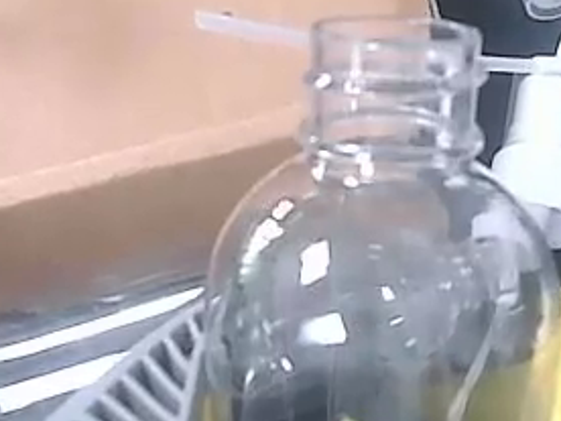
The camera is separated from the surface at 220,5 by 373 millimetres.
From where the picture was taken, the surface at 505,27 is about 323 millimetres away.
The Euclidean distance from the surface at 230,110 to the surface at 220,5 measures 55 millimetres.
